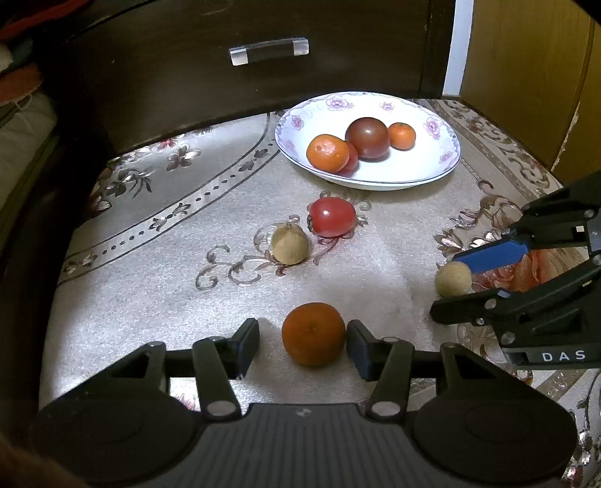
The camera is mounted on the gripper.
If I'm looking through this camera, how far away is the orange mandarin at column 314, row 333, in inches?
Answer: I'd say 5.3 in.
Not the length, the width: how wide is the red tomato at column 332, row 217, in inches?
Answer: Best guess: 1.4 in.
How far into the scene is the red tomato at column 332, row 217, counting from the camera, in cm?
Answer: Roughly 18.9 cm from the viewpoint.
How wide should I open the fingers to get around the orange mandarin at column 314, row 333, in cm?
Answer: 3.3 cm
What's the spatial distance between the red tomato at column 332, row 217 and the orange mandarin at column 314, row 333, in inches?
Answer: Somewhere around 3.4 in.
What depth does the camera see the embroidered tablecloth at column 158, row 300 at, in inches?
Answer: The camera is 7.0 in from the embroidered tablecloth at column 158, row 300.
